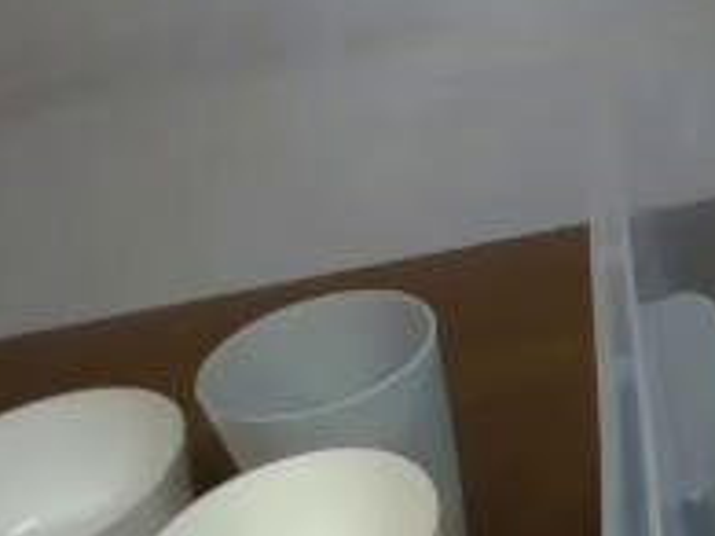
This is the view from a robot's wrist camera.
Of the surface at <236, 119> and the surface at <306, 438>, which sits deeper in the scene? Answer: the surface at <236, 119>
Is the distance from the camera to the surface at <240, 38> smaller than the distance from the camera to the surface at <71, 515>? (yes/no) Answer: no
